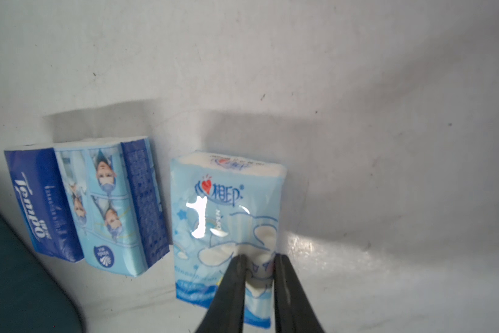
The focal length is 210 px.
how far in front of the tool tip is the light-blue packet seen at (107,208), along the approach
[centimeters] 2.3 centimeters
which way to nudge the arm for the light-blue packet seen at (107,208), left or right left
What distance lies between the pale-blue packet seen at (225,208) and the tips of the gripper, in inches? 1.3 inches
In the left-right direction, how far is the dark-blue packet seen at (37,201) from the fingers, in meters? 0.143 meters left
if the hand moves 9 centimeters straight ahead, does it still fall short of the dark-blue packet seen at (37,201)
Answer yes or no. no
